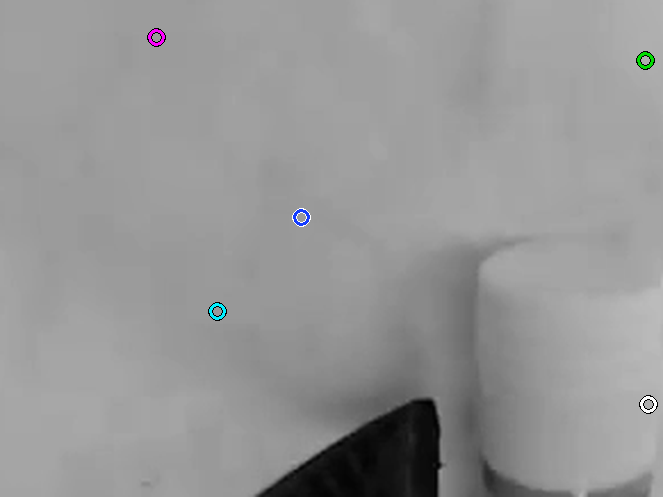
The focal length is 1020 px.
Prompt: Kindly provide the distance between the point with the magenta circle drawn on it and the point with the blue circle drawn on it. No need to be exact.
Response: 3 centimetres

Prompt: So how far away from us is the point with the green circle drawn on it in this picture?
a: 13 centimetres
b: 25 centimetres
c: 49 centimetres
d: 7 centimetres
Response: a

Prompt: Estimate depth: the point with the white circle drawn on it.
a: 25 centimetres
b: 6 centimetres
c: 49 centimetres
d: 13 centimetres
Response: d

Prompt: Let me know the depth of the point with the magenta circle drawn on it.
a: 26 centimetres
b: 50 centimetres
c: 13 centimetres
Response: c

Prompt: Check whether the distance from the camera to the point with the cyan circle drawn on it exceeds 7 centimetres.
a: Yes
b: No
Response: a

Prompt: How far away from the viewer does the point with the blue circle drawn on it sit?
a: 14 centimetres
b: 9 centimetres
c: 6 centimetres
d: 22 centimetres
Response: a

